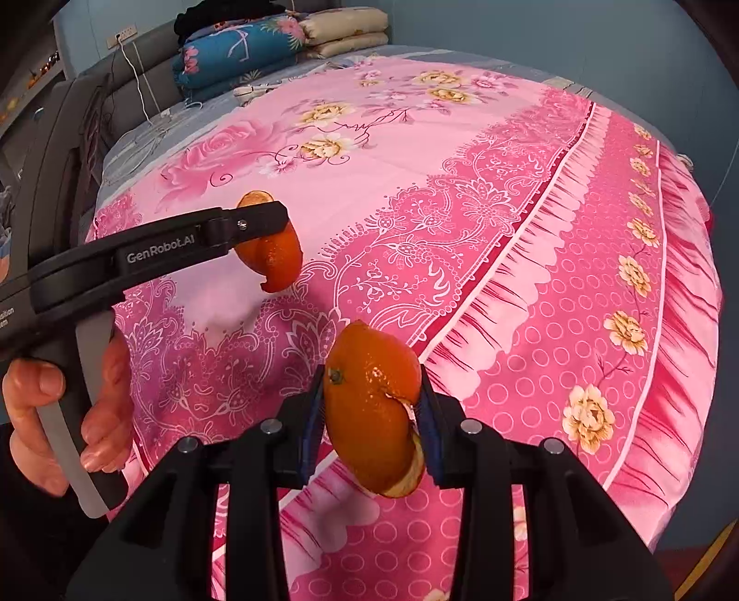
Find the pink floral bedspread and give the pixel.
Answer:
(485,139)

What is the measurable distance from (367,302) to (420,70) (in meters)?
0.763

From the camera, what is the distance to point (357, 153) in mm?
362

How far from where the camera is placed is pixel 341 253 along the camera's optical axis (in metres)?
0.257

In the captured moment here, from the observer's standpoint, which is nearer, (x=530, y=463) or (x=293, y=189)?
(x=530, y=463)

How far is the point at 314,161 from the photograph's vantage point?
1.202 ft

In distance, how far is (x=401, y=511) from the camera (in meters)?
0.134

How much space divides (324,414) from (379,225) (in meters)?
0.208

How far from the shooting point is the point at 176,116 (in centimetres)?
87.1

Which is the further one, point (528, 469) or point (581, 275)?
point (581, 275)

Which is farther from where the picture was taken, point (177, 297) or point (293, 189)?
point (293, 189)

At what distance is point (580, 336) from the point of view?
0.183 metres

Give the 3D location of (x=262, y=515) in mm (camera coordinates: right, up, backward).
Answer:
(-24, -47, -45)

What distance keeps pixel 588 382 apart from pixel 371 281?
0.196 m

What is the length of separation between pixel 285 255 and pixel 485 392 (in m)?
0.157

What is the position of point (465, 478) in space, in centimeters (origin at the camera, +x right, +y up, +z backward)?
(2.6, -4.8, -6.3)

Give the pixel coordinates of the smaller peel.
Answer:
(273, 259)

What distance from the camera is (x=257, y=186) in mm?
348

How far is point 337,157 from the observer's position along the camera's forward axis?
36.2 cm

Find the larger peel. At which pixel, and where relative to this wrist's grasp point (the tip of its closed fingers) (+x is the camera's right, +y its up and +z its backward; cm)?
(372, 412), offset (-0.1, 0.2, 4.6)
